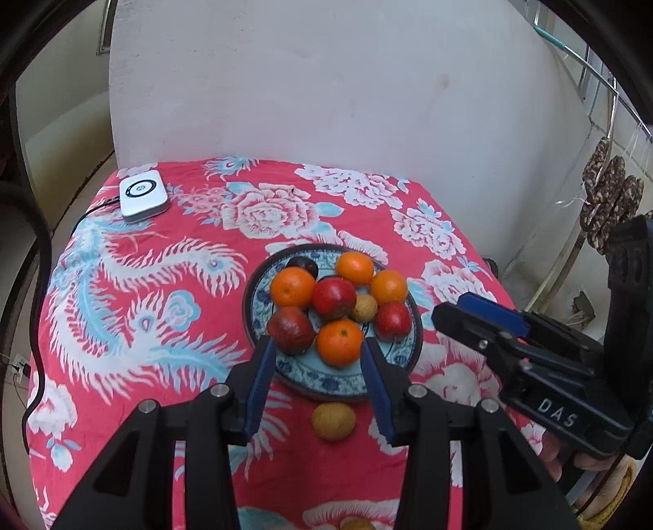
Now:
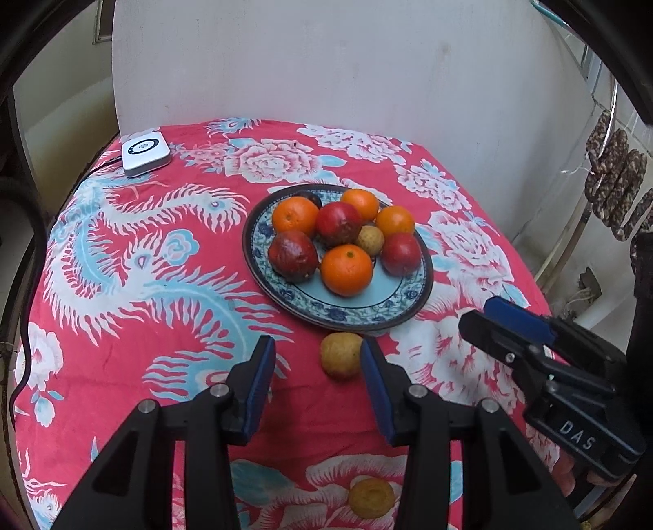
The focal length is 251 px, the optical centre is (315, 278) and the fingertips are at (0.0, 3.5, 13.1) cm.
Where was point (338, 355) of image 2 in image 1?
[330, 422]
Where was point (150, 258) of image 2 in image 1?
[154, 321]
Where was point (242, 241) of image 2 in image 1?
[242, 310]
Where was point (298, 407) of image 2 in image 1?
[295, 464]
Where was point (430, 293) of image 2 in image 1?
[419, 355]
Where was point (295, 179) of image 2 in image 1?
[292, 233]
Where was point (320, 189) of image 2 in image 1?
[317, 249]
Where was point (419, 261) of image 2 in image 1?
[410, 327]
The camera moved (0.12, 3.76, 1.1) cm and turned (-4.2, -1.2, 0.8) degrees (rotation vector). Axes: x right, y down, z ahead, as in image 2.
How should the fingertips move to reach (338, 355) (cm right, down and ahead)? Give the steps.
Same point in image 1: (330, 422)
Lens distortion: too large to triangulate
Estimated depth ≈ 12.3 cm
Right of the camera = (x - centre x) × depth / focal length = (338 - 315) × 12.3 / 251 = 1.1 cm
Down from the camera = (y - centre y) × depth / focal length = (355 - 278) × 12.3 / 251 = 3.8 cm
Offset = (right, down, depth) - fingertips = (1.1, 3.8, 12.3) - (0.0, 3.5, 13.1) = (1.1, 0.3, -0.8) cm
Between the fingers? yes
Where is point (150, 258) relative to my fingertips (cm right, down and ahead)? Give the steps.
Same point in image 1: (154, 321)
Lens distortion: too large to triangulate
Estimated depth ≈ 15.6 cm
Right of the camera ≈ -12.2 cm
Down from the camera ≈ -1.5 cm
Offset = (right, down, depth) - fingertips = (-12.2, -1.5, 15.6) - (0.0, 3.5, 13.1) = (-12.2, -5.0, 2.5) cm
Between the fingers? no
